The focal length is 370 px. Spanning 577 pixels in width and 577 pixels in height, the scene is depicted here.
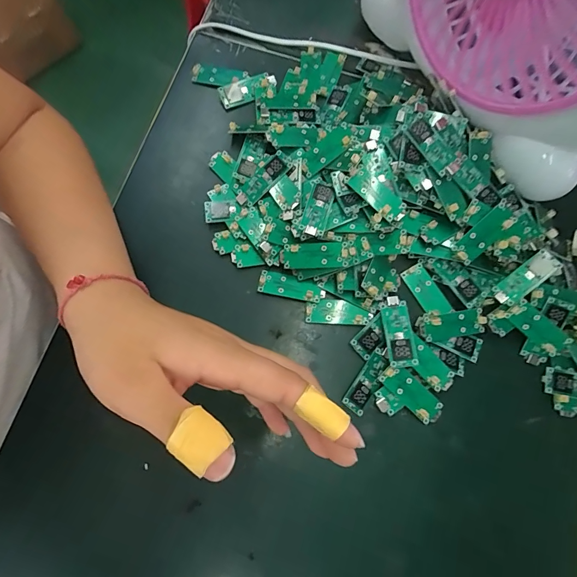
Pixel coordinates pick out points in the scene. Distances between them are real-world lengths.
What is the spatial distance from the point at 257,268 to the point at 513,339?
0.657 feet

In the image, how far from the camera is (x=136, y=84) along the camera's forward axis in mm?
1502

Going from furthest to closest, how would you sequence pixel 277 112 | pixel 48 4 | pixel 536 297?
pixel 48 4
pixel 277 112
pixel 536 297

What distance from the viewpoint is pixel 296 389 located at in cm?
16.2

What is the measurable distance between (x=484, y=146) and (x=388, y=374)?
0.182 metres

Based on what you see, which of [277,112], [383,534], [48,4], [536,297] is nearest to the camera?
[383,534]

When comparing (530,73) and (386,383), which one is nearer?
(386,383)

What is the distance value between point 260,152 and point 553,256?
0.790ft

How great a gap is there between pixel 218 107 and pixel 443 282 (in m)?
0.242

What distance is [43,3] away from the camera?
101.9cm

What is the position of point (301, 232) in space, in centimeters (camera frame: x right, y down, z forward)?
(0.9, -4.1, 26.9)

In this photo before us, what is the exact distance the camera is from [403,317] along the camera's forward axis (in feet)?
0.872

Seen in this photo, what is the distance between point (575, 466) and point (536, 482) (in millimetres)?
32

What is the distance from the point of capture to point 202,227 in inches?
11.53

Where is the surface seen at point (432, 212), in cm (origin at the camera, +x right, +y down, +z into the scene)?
(10.9, -5.8, 27.8)

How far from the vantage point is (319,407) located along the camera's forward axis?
162 mm

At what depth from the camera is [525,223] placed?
26.9 cm

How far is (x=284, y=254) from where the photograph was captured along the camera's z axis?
0.278m

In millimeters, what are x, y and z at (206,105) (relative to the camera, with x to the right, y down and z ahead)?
(-73, -162, 324)

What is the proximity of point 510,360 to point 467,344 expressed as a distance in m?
0.035

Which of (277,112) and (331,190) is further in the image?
(277,112)

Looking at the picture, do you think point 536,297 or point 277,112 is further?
point 277,112

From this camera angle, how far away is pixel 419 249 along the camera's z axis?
0.283 m
